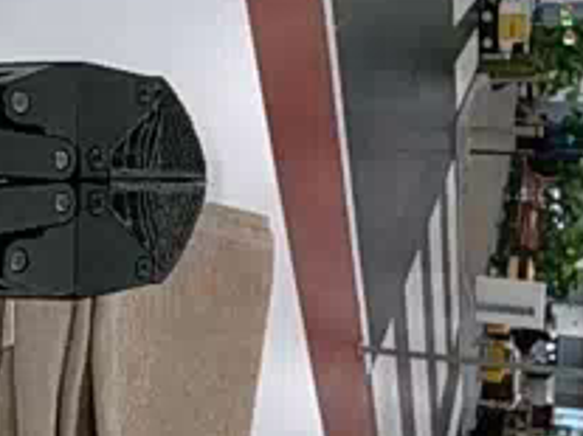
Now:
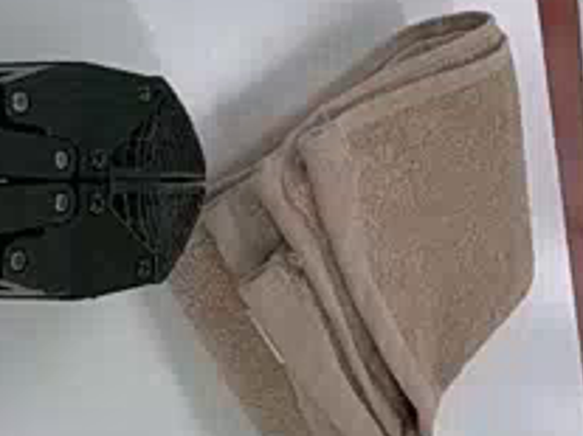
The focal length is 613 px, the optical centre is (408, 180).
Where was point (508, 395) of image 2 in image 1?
out of view
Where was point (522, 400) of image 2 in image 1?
out of view
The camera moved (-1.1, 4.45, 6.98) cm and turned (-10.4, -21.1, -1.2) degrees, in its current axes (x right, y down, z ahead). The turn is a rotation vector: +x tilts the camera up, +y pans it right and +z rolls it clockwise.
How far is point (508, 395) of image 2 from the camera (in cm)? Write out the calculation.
Match in image 1: out of view, so can't triangulate
Estimated depth ≈ 53.7 cm
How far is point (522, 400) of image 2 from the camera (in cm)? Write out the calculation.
Match in image 1: out of view, so can't triangulate
Estimated depth ≈ 56.9 cm
